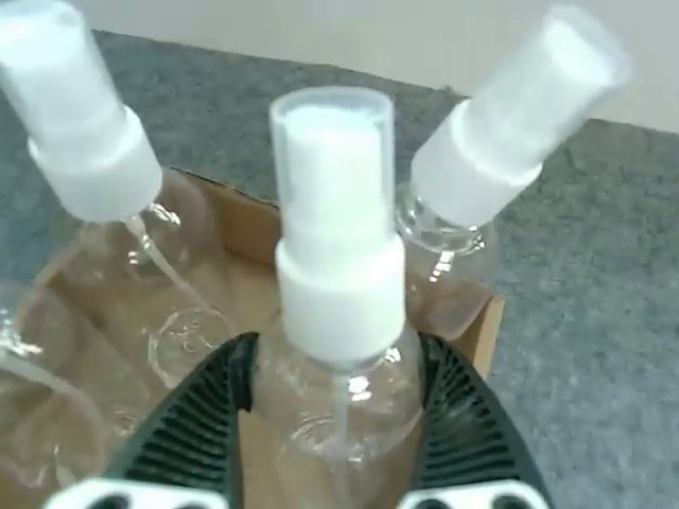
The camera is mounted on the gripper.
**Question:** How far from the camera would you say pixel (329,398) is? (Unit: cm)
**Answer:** That's 10 cm.

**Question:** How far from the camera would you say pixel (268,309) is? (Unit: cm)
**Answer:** That's 21 cm.

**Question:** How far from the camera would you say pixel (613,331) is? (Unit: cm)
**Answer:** That's 22 cm.

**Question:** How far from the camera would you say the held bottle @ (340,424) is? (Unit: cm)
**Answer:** That's 10 cm.

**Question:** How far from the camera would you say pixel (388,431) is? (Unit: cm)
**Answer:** That's 11 cm.

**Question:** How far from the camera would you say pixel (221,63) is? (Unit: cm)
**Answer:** That's 30 cm.

